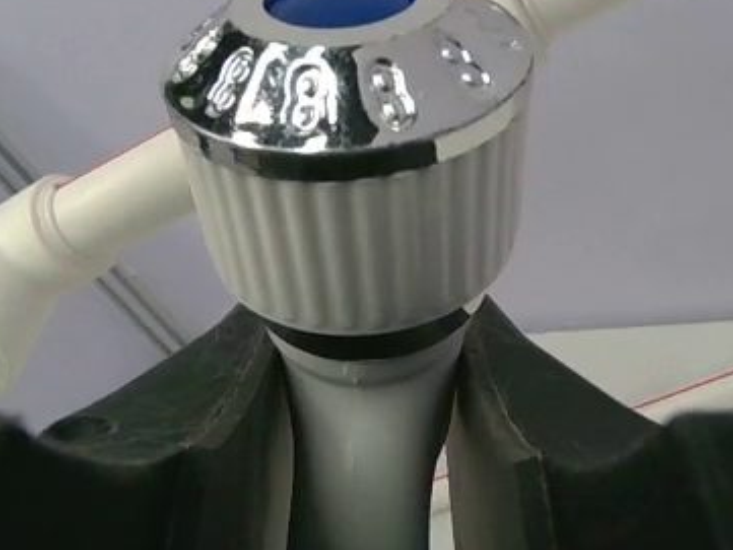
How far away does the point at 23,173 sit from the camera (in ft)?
2.803

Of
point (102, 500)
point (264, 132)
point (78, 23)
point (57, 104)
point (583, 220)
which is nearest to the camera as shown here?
point (102, 500)

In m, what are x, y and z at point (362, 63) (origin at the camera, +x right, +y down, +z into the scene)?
(0.000, -0.022, 0.080)

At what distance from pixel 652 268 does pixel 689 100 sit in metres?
0.150

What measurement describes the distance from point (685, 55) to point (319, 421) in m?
0.411

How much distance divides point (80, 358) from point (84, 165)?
0.234 m

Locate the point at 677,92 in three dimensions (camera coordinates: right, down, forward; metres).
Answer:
(0.185, -0.109, 0.461)

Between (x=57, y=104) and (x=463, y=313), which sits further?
(x=57, y=104)

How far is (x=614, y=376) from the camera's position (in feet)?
1.957

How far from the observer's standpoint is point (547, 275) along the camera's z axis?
626 millimetres

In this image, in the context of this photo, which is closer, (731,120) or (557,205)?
(731,120)

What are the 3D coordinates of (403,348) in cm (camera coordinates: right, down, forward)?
(0.4, 0.9, 9.8)

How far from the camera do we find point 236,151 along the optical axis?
0.079 meters

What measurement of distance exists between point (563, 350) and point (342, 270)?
58.5 cm

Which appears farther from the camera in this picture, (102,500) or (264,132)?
(264,132)

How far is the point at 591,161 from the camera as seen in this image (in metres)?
0.526

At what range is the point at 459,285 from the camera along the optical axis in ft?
0.302

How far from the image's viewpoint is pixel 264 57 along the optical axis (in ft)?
0.267

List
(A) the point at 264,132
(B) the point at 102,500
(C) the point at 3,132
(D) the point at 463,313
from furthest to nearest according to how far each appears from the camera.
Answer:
(C) the point at 3,132
(D) the point at 463,313
(A) the point at 264,132
(B) the point at 102,500

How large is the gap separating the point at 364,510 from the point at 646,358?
20.59 inches

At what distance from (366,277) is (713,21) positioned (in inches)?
16.06

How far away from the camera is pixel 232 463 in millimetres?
76

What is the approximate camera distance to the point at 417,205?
82mm
